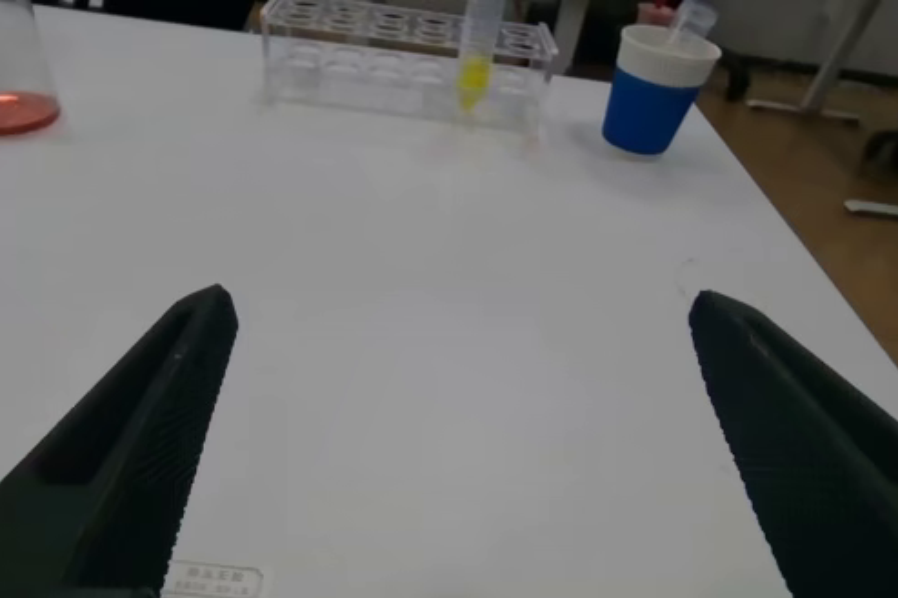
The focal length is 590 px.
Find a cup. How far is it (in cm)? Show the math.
Position in the image: (664, 64)
Opposite edges: (613, 81), (693, 101)
Span in the image = √((693 − 613)² + (101 − 81)²) = 82 px
True span ≈ 6.4 cm
Depth = focal length × true span / span in the image = 590 × 6.4 / 82 = 46.0 cm
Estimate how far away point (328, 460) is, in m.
0.26
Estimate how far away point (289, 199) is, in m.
0.41
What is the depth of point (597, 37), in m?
2.86
